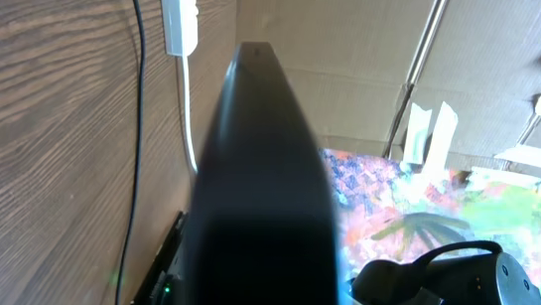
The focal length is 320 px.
> Find out if the point at (109, 66) is farther than 7 in from the camera
Return a boolean.
True
> Of the two, the point at (431, 189) and the point at (500, 29), which is closest to the camera?
The point at (500, 29).
> Which is the closer of the two, the point at (81, 148) or the point at (339, 17)?
The point at (81, 148).
> How far off is the point at (392, 67) from whoever took this picture?
31 in.
> how far away is the point at (413, 97) from the camera in this shot
32 in.
> what's the real distance the point at (339, 17) to the point at (81, 148)
25 in.
> how far apart the point at (109, 66) and the point at (413, 97)
29 in.
